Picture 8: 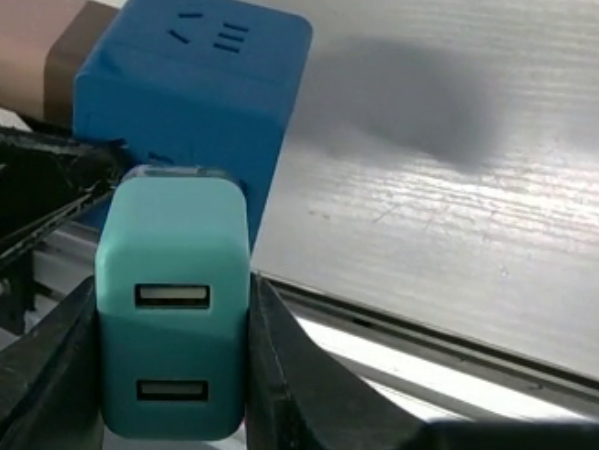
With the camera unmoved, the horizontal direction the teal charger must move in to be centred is right.
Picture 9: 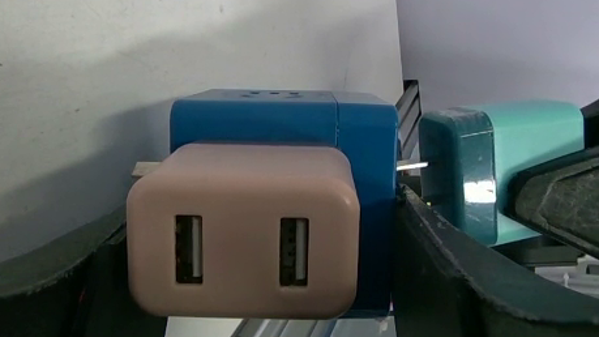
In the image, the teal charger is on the right.
